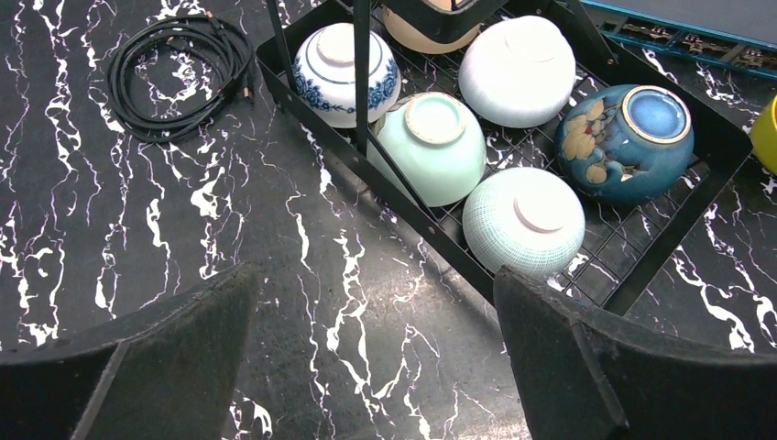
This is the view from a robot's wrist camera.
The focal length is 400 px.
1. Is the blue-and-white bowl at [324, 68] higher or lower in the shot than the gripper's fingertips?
higher
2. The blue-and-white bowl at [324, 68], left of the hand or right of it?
left
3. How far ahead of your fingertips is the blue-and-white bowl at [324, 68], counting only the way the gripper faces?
272 mm
